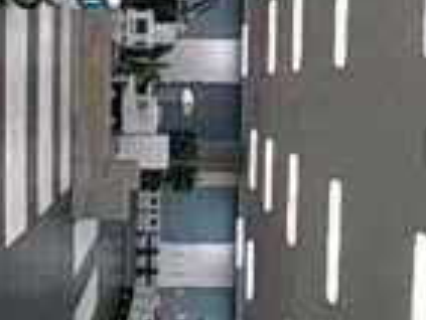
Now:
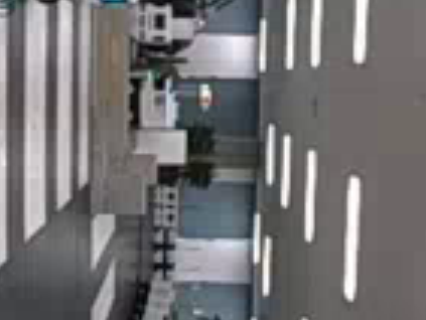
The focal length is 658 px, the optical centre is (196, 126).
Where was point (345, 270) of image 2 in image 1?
[328, 273]
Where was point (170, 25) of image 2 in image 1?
[152, 30]
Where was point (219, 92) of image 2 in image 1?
[201, 96]
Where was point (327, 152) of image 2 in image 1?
[309, 156]
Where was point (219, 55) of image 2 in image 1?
[201, 60]
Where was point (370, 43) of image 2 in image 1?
[350, 47]
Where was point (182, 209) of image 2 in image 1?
[165, 214]
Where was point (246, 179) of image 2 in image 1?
[228, 183]
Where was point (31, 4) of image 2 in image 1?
[11, 9]
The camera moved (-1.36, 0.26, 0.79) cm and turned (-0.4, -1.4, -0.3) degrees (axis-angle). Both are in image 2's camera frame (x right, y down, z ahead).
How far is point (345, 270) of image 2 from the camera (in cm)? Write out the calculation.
Same point in image 1: (328, 273)
Lens distortion: small
Corrected for the turn = (328, 273) rotated by (0.4, 1.4, 0.3) degrees = (344, 270)
Disparity in x = 344 - 345 = -1 px, too small to triangulate
Estimated depth ≈ 674.3 cm
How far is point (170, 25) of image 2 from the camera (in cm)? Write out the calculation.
Same point in image 1: (152, 30)
Lens distortion: small
Corrected for the turn = (152, 30) rotated by (0.4, 1.4, 0.3) degrees = (169, 25)
Disparity in x = 169 - 170 = -1 px, too small to triangulate
Estimated depth ≈ 940.7 cm
